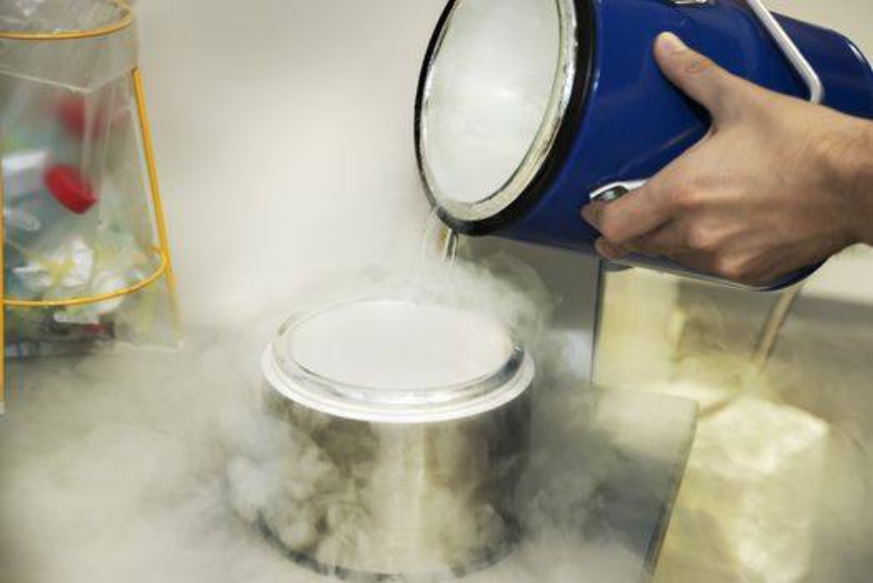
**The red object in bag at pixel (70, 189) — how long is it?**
About 4.3 centimetres

